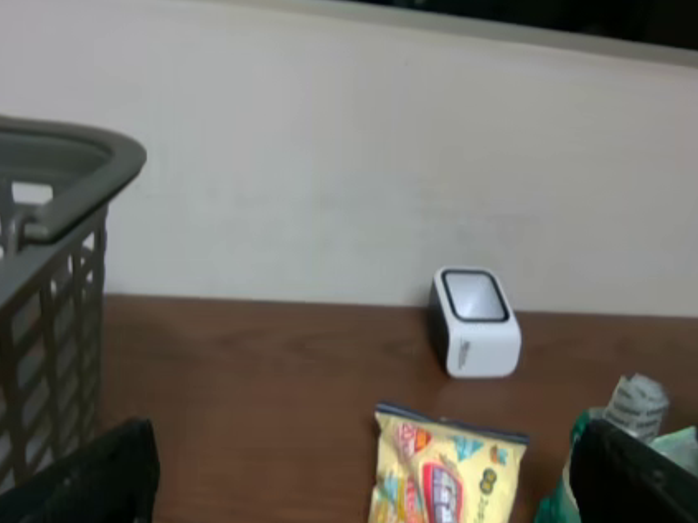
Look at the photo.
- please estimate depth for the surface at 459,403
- Around 57.6 centimeters.
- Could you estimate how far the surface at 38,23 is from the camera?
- Around 56.1 centimeters.
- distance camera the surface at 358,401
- Around 56.1 centimeters.
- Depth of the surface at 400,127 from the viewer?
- Around 64.5 centimeters.
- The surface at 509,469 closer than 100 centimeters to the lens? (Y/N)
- Y.
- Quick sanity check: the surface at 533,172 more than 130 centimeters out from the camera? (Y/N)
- N.
